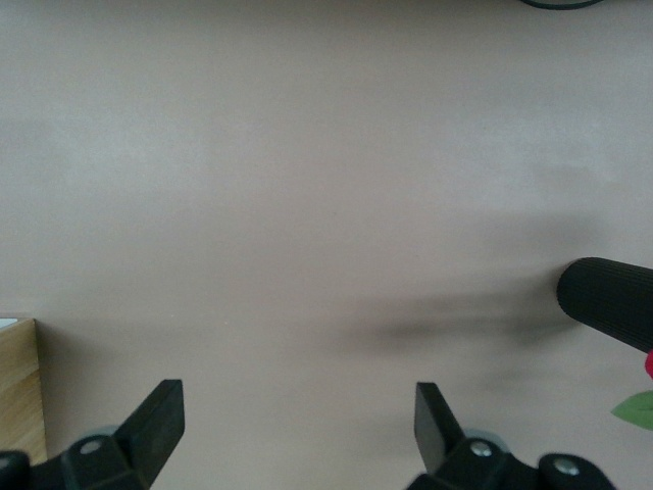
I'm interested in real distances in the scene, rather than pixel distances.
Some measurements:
Distance (point 133,408, point 622,366) = 73.5cm
point 185,251 z distance from camera = 54.9cm
viewer distance to point 622,366 = 59.3cm
point 282,163 depth from viewpoint = 53.8cm
